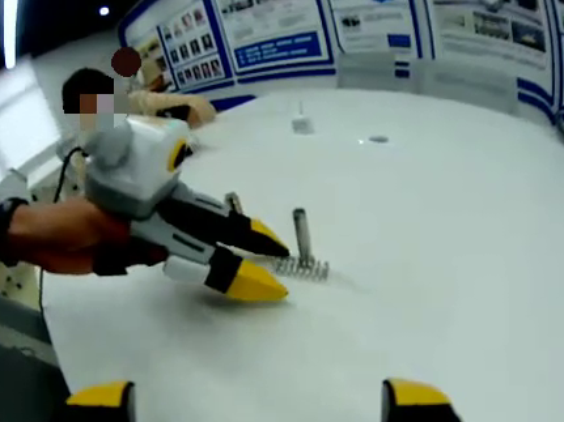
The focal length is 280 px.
Camera-to-spot at <360, 218> range?
(1) 46 centimeters (2) 30 centimeters (3) 19 centimeters (4) 13 centimeters
Answer: (2) 30 centimeters
Does the spot at <257, 316> appear deeper in the image than the spot at <458, 344>?
(1) Yes (2) No
Answer: (1) Yes
What's the depth to the spot at <329, 341>?
(1) 11 centimeters (2) 18 centimeters (3) 30 centimeters (4) 7 centimeters
Answer: (2) 18 centimeters
The spot at <433, 148> to the spot at <257, 316>, how far?
(1) 136 centimeters (2) 77 centimeters (3) 242 centimeters (4) 43 centimeters
Answer: (4) 43 centimeters
